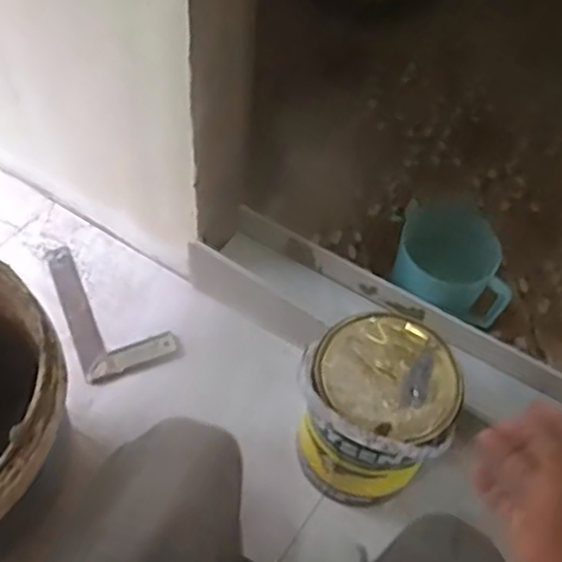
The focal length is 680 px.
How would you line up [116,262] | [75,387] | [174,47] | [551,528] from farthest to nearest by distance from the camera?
1. [116,262]
2. [75,387]
3. [174,47]
4. [551,528]

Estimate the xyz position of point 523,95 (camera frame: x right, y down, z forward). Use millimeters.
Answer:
(478, -365, 1335)

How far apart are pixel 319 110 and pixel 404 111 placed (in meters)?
0.176

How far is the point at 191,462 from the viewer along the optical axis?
0.592 meters

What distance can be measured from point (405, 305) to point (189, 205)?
12.78 inches

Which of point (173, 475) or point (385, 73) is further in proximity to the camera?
point (385, 73)

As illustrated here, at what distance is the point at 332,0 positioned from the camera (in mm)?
1374

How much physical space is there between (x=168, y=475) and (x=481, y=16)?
4.145 ft

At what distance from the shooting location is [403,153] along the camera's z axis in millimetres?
1187

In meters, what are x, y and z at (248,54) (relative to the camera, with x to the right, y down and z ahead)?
(-0.037, -0.258, 0.781)

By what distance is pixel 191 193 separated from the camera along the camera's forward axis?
852mm

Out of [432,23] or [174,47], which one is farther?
[432,23]

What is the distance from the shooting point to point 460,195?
3.776 ft

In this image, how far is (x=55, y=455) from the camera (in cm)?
71.7

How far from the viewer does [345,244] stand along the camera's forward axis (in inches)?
42.67

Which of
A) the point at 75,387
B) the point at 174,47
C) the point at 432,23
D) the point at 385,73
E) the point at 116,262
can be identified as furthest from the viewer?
the point at 432,23

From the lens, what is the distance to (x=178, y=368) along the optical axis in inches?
37.77

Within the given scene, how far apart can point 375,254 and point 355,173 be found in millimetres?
148

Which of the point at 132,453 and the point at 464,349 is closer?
the point at 132,453

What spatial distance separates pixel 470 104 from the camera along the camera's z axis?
1301 millimetres

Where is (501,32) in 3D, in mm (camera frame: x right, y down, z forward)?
(469, -527, 1441)

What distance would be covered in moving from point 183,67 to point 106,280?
43.5cm

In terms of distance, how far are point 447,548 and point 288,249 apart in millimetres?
490
